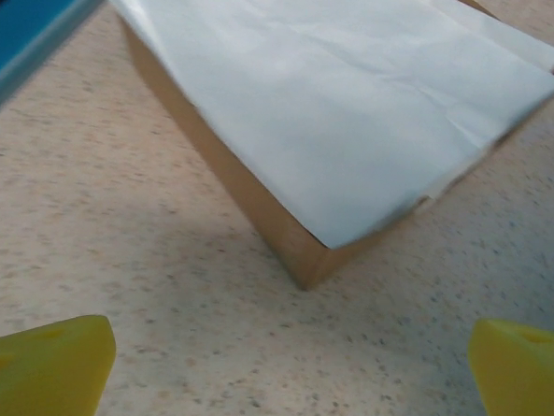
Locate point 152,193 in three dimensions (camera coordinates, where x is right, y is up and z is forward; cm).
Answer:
(-7.3, 0.9, 21.6)

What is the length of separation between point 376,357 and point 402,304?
0.033 metres

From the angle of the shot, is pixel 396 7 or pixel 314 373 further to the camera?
pixel 396 7

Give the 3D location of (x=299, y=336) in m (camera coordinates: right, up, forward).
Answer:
(0.011, -0.065, 0.185)

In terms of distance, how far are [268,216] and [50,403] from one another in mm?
118

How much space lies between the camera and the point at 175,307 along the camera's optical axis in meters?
0.187

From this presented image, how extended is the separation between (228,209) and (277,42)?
108 mm

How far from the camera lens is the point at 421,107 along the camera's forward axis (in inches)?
8.23

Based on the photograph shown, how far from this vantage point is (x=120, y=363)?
0.564 feet

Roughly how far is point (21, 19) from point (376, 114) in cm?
30.3

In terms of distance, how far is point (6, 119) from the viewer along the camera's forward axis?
0.231 metres

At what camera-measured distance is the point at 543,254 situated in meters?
0.222

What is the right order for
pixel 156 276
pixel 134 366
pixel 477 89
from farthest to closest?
pixel 477 89, pixel 156 276, pixel 134 366

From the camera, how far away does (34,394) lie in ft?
0.226

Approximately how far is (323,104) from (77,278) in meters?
0.161

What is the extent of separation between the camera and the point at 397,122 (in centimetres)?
20.2

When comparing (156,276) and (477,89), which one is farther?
(477,89)

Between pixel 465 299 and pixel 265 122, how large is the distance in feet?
0.490

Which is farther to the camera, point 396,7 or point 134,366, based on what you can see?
point 396,7

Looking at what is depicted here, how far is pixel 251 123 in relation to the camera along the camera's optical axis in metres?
0.190

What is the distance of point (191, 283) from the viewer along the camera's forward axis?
19.3 centimetres

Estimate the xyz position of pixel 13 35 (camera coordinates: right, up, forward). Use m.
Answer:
(-0.211, 0.138, 0.291)

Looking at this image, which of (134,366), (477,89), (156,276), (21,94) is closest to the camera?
(134,366)
